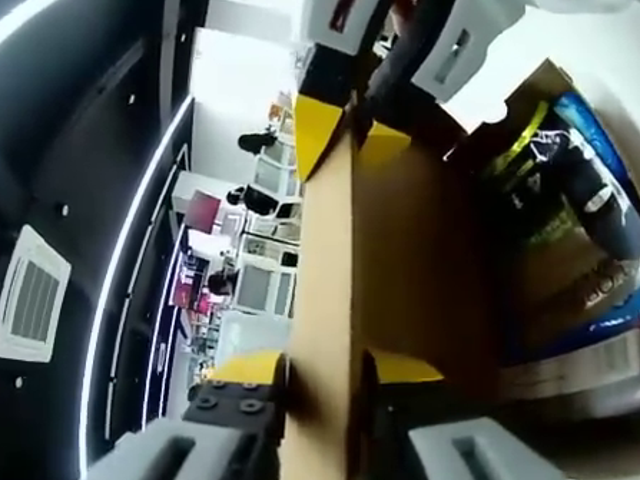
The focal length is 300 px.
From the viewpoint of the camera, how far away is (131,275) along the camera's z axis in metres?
3.766

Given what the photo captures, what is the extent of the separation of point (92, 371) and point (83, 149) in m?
2.624

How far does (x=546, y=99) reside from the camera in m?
0.187

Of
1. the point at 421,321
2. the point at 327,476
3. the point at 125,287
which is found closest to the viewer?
the point at 327,476

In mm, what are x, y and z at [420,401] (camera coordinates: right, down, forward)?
(28, 45, 72)

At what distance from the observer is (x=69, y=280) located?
2143 millimetres

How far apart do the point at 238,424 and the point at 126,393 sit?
205.44 inches

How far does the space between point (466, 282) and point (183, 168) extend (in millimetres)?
5772

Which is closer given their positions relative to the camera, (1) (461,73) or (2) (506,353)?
(1) (461,73)

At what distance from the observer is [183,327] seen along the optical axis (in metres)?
4.724

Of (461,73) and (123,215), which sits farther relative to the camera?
(123,215)

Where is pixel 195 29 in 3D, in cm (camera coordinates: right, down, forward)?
(-205.0, -342.3, 375.3)

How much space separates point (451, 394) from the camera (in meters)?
0.074

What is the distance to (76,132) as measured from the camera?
1907 millimetres

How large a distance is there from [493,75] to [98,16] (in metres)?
3.009

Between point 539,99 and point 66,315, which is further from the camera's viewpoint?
point 66,315

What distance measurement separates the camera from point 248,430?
64mm

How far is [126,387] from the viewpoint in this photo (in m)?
3.603

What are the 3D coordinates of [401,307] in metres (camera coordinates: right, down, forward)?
(0.047, 0.039, 0.167)

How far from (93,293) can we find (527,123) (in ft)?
12.326

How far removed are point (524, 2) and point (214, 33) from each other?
5.318m

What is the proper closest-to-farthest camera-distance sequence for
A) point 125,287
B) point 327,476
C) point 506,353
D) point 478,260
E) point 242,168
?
point 327,476 < point 506,353 < point 478,260 < point 125,287 < point 242,168

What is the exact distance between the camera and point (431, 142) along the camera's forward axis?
0.273 metres
